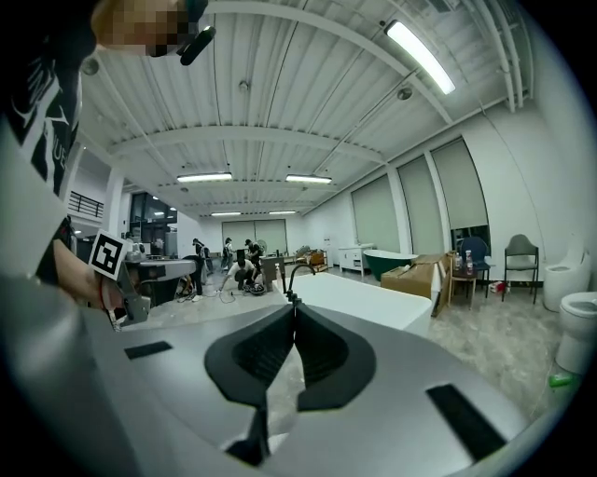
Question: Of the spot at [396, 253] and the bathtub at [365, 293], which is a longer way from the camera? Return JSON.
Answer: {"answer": "spot at [396, 253]"}

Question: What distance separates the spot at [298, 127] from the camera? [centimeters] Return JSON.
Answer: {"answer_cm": 202.5}

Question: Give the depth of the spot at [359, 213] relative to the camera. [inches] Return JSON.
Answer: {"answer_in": 164.6}

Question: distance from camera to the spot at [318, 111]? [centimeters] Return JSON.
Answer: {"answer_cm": 170.5}

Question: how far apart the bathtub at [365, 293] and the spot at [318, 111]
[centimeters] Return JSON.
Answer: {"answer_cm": 245.9}

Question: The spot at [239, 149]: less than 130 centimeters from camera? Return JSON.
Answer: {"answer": false}

